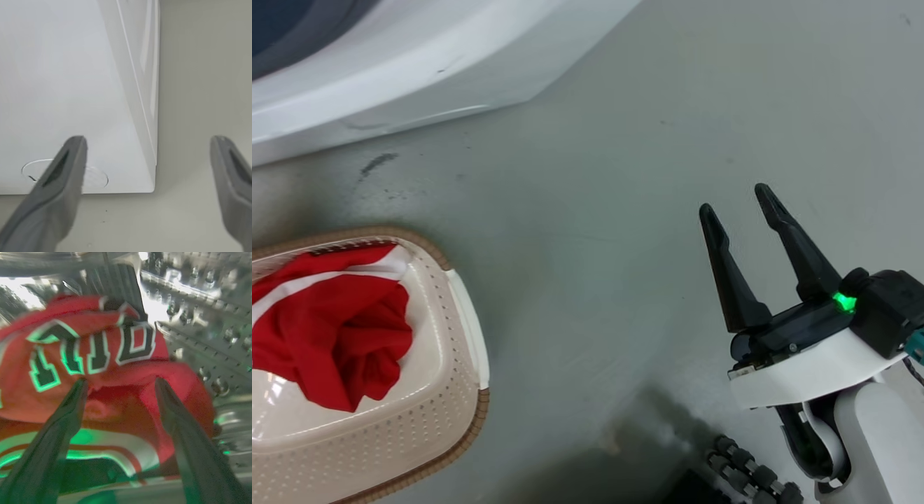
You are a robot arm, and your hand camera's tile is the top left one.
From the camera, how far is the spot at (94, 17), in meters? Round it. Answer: 0.22 meters
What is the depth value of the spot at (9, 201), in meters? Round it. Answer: 0.52 meters
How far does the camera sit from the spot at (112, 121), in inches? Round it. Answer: 12 inches
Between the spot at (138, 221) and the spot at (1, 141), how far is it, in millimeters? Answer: 228 millimeters
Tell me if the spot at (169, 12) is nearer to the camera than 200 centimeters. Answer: yes
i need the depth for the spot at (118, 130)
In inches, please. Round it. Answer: 13 inches
